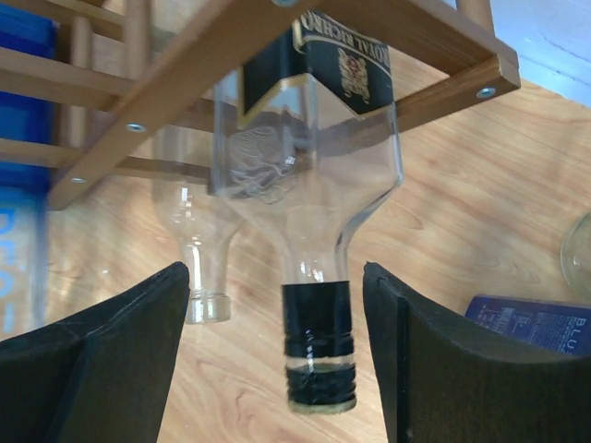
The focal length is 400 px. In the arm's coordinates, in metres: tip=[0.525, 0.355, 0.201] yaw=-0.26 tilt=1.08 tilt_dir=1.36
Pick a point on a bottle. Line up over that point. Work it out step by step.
Bottle: pixel (307, 170)
Spot straight below the gripper: (279, 274)
Gap right in the image ≈ 0.012 m
Gap up in the image ≈ 0.037 m
Image right, in the arm's axes = (cos(yaw), sin(yaw)) = (cos(-0.26), sin(-0.26)) = (0.966, -0.257)
Image up, in the arm's axes = (-sin(yaw), cos(yaw)) = (0.257, 0.966)
Move = gap right × image right + gap up × image up = 0.012 × (0.966, -0.257) + 0.037 × (0.257, 0.966) = (0.021, 0.033) m
Target = tip + move = (0.525, 0.355) + (0.021, 0.033) = (0.546, 0.388) m
Length of the move = √(0.021² + 0.033²) = 0.039 m
Lined up already (within 0.02 m)? 0.039 ≥ 0.02, so no
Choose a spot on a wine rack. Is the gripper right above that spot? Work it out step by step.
Wine rack: pixel (151, 99)
Spot straight below the gripper: (279, 274)
Gap right in the image ≈ -0.046 m
Gap up in the image ≈ 0.065 m
Image right, in the arm's axes = (cos(yaw), sin(yaw)) = (cos(-0.26), sin(-0.26)) = (0.966, -0.257)
Image up, in the arm's axes = (-sin(yaw), cos(yaw)) = (0.257, 0.966)
Move = gap right × image right + gap up × image up = -0.046 × (0.966, -0.257) + 0.065 × (0.257, 0.966) = (-0.028, 0.075) m
Target = tip + move = (0.525, 0.355) + (-0.028, 0.075) = (0.497, 0.430) m
Length of the move = √((-0.028)² + 0.075²) = 0.080 m
Lined up (within 0.02 m)? 0.080 ≥ 0.02, so no
